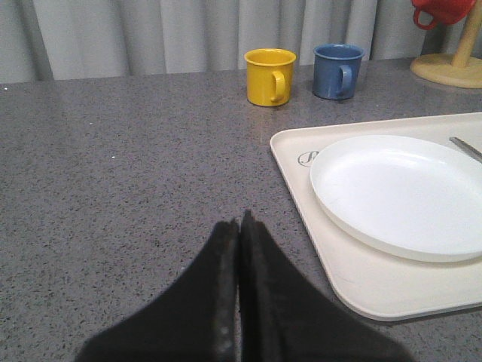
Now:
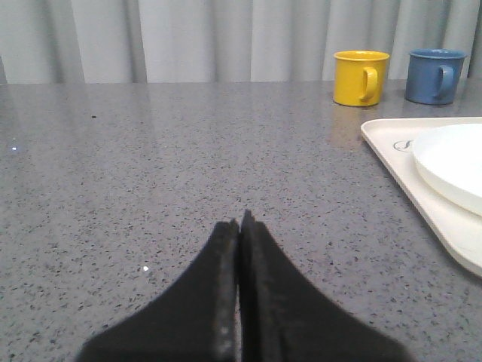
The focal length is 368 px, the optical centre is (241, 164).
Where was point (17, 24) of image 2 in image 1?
out of view
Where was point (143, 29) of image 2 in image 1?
[41, 23]
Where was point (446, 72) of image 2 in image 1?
[345, 73]
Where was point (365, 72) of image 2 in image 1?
[274, 76]
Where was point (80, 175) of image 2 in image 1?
out of view
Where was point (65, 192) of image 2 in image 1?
out of view
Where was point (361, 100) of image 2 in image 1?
[272, 101]
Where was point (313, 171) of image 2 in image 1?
[226, 199]
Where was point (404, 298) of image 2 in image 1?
hidden
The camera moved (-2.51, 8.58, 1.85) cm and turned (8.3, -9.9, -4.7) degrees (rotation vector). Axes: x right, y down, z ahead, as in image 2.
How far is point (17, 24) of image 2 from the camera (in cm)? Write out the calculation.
Match in image 1: out of view, so can't triangulate
Estimated depth ≈ 66.3 cm
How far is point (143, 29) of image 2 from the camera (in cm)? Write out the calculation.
Match in image 1: (41, 23)
Lens distortion: small
With the camera's turn undone = (41, 23) rotated by (-8.3, 9.9, 4.7) degrees = (132, 77)
Shift in y = 77 - 29 = 48 px
Pixels from centre = 77 - 164 = -87 px
Depth = (focal length × move down - pixels from centre × move ahead) / shift = (368 × 8.58 - (-87) × 1.85) / 48 = (3157.44 - (-160.95)) / 48 = 3318.39 / 48 = 69.1 cm
